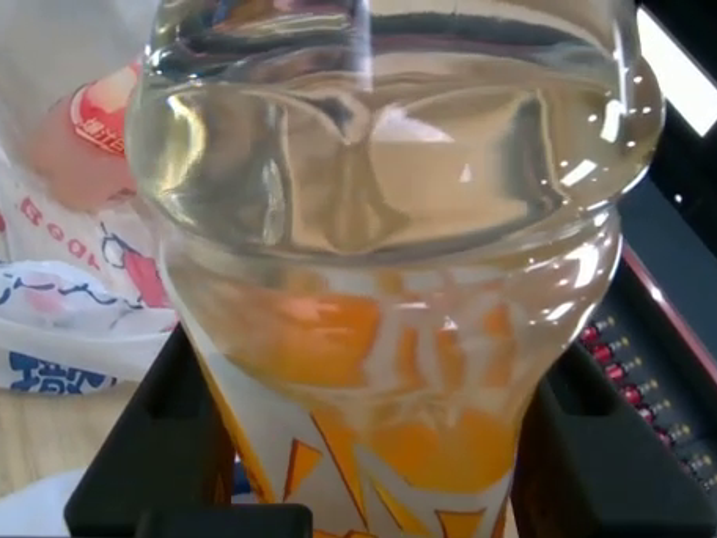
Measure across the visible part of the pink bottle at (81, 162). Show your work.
True span: about 6.9 cm
Endpoints: (80, 209), (85, 85)
Span in the image = sqrt((85 - 80)^2 + (209 - 85)^2) = 124 px
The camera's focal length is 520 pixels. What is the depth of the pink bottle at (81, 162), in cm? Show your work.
Depth = focal length * true span / span in the image = 520 * 6.9 / 124 = 28.9 cm
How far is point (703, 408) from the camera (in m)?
1.937
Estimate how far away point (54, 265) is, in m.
0.185
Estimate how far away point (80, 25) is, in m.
0.318
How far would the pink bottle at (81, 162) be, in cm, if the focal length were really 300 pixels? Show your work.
Depth = focal length * true span / span in the image = 300 * 6.9 / 124 = 16.7 cm
